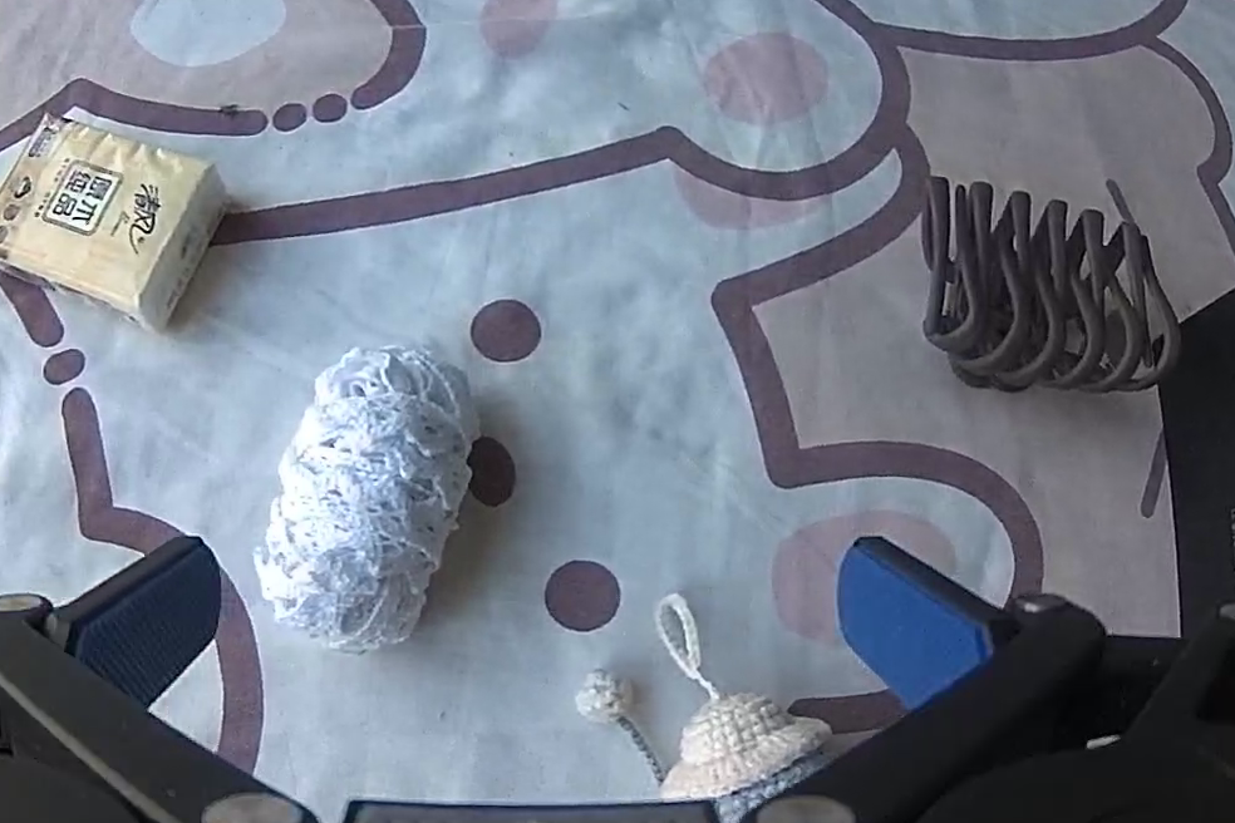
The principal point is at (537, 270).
Measured from the camera, what are the coordinates of the tissue pack along x right, y up, z backward? Please use millimeters.
Answer: (-135, 35, -274)
Determine the 3D coordinates of the white yarn ball in the camera frame, defined as x right, y up, z backward, and express them in millimeters.
Answer: (-41, -41, -231)
Please provide the camera-relative position of the small crochet hat charm as an (x, y, z) triple in millimeters, using the convention x right, y up, z backward.
Answer: (51, -101, -218)
